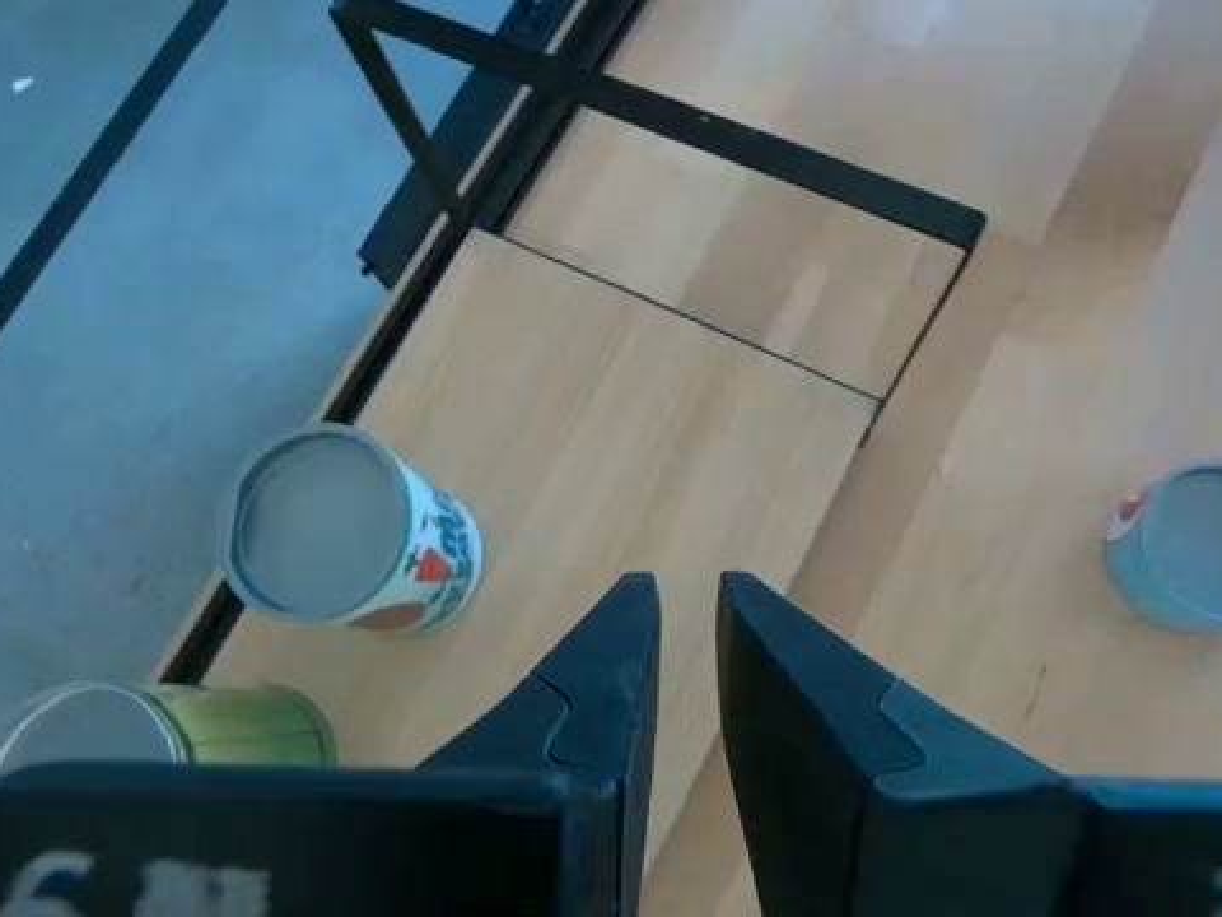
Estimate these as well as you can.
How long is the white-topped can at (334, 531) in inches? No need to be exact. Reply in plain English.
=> 4 inches, roughly.
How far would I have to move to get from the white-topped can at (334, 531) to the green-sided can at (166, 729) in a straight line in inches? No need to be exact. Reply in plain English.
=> They're about 3 inches apart.
